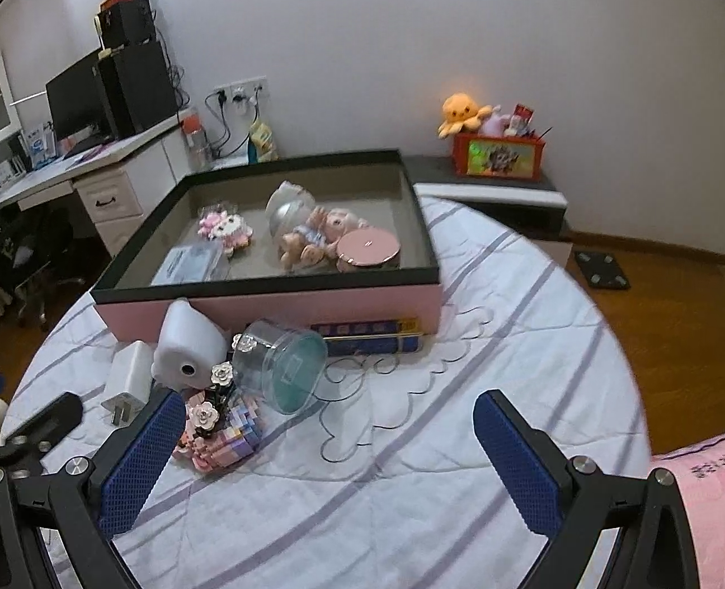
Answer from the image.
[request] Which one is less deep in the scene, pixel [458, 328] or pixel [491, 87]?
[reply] Pixel [458, 328].
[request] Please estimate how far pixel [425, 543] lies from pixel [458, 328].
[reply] 6.0 in.
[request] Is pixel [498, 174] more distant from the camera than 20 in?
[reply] Yes.
